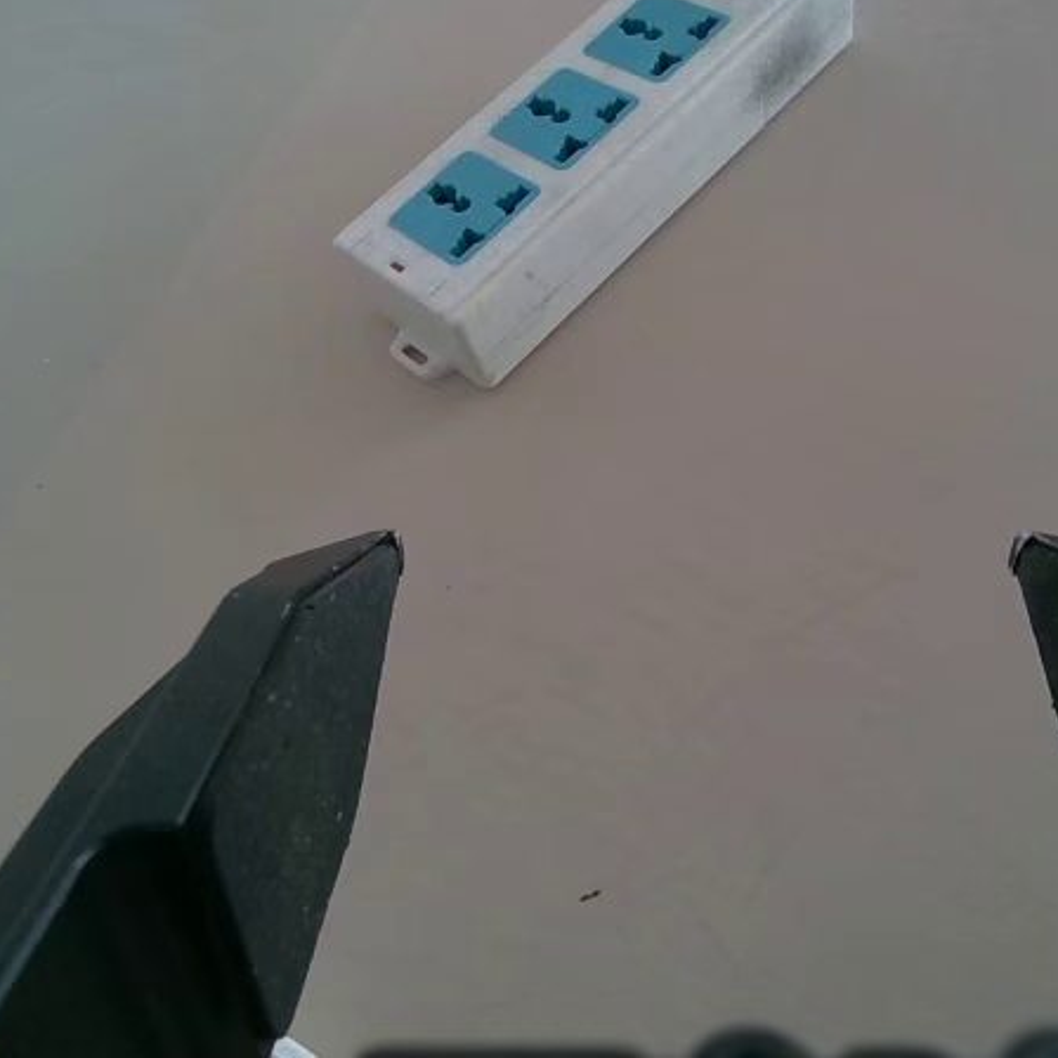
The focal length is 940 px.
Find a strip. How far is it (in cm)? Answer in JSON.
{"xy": [605, 147], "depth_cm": 25.5}
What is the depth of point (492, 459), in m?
0.266
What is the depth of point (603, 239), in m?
0.270
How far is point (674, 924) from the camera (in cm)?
20.0
